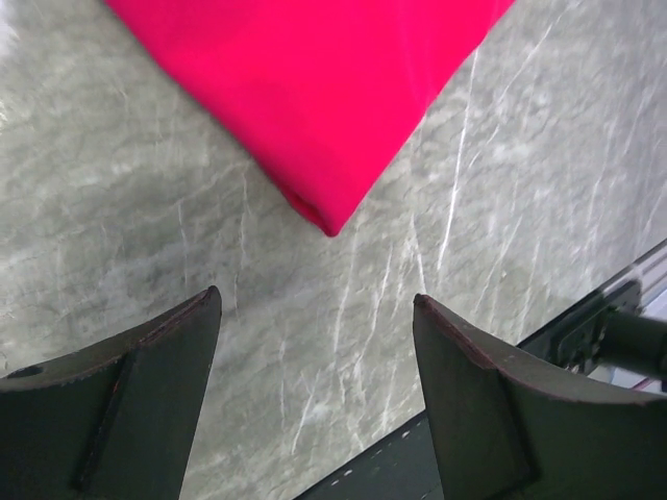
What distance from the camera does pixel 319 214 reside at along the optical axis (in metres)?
0.220

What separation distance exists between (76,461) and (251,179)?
151 millimetres

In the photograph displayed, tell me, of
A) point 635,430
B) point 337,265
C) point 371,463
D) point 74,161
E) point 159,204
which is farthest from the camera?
point 371,463

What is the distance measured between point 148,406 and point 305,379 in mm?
153

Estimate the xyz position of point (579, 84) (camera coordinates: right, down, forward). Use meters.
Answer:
(0.226, -0.153, 0.367)

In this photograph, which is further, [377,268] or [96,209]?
[377,268]

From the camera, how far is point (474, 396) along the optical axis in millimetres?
85

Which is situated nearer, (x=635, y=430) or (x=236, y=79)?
(x=635, y=430)

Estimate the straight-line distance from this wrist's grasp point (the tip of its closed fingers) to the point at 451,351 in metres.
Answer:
0.060

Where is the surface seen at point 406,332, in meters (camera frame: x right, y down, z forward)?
(0.052, 0.055, 0.282)

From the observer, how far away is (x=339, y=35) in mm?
210

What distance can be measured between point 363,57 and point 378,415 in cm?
22.5

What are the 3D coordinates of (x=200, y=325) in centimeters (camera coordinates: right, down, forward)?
(-4.1, 2.3, 12.8)

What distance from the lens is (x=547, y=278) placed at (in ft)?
1.257

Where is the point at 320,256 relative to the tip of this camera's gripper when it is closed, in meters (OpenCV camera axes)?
(-0.001, -0.015, 0.082)

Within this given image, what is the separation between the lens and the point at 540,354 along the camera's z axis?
1.291 feet

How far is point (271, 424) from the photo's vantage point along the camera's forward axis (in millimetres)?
229

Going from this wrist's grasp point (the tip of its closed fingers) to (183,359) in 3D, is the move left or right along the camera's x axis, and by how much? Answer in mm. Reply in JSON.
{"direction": "left", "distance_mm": 36}

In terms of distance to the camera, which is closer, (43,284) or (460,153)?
(43,284)

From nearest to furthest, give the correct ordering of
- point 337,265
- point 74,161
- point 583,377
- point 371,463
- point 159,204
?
point 583,377, point 74,161, point 159,204, point 337,265, point 371,463

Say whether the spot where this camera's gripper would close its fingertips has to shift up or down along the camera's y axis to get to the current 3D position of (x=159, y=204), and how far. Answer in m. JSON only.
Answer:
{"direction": "up", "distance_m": 0.039}

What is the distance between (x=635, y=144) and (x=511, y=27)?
0.865 ft

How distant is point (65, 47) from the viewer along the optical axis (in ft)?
0.497

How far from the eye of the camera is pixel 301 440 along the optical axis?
0.798ft

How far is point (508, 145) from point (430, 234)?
106 mm

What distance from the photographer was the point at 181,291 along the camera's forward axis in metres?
0.190

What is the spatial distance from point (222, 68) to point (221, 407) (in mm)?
165
